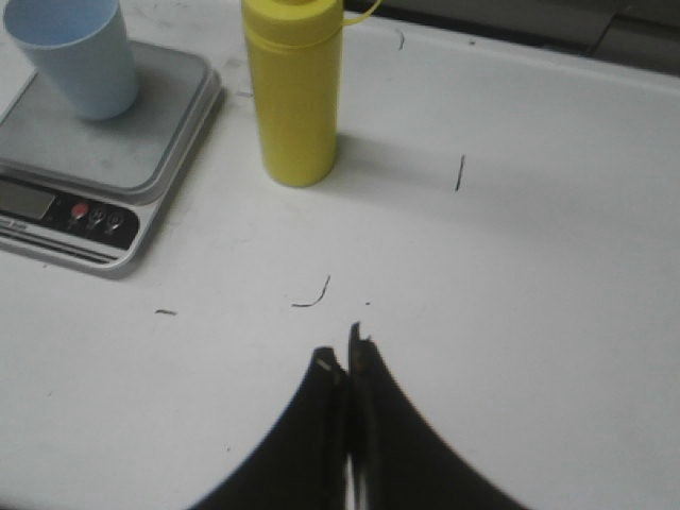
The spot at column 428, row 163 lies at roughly 457 mm from the camera.
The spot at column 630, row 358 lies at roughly 378 mm from the camera.
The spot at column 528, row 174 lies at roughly 454 mm from the camera.
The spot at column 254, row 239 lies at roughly 414 mm from the camera.
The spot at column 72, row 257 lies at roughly 381 mm from the camera.
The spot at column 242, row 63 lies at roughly 502 mm from the camera.
